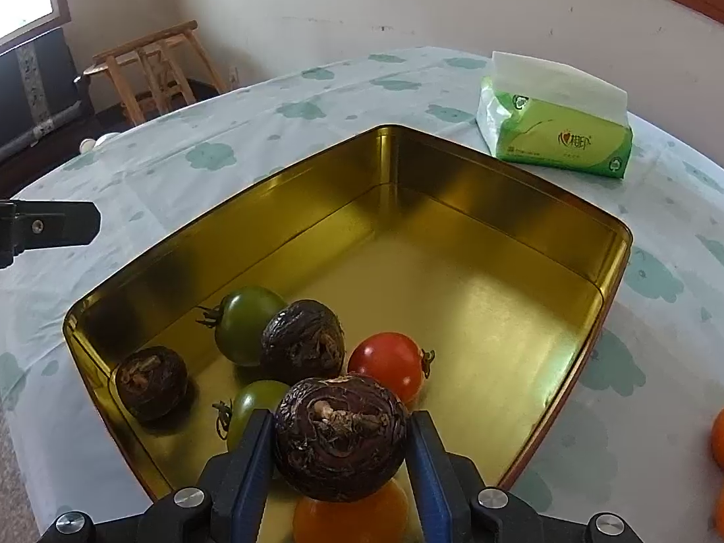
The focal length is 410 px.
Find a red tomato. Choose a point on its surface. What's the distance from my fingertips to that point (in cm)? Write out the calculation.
Where the fingertips would meet: at (341, 427), depth ≈ 12.9 cm
Red tomato: at (390, 367), depth ≈ 15.6 cm
Forward = object depth − fingertip depth = 15.6 − 12.9 = 2.7 cm
Right of the fingertips ≈ 1.9 cm
Down from the fingertips ≈ -1.6 cm
Straight-line distance = √(forward² + right² + down²) = √(2.7² + 1.9² + (-1.6)²) = 3.7 cm
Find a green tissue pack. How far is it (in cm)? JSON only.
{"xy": [555, 133], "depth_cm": 27.6}
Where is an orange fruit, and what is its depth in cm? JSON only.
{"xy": [352, 528], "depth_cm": 11.5}
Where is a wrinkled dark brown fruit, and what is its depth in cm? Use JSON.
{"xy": [340, 437], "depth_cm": 10.3}
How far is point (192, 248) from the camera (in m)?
0.195
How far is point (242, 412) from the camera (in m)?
0.138
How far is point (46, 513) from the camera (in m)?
0.140
